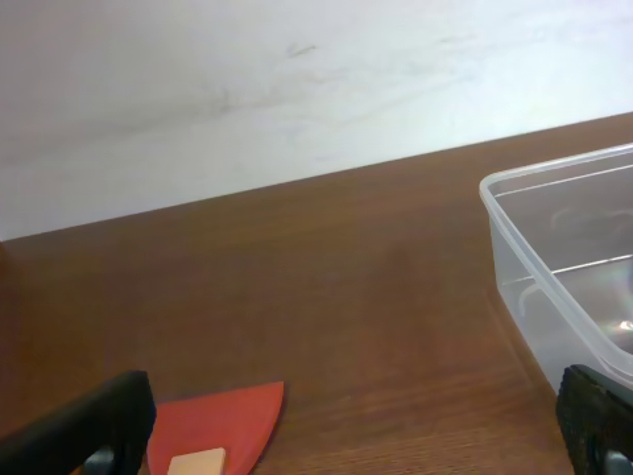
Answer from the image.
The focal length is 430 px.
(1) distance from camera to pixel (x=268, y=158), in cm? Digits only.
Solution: 60.9
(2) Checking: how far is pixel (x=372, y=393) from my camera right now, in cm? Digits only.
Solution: 28.9
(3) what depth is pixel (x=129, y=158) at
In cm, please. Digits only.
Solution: 61.6
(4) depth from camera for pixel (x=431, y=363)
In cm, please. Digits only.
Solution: 29.6
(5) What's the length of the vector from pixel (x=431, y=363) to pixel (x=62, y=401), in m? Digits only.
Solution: 0.296
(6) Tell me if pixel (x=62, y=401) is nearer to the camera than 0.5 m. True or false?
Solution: true
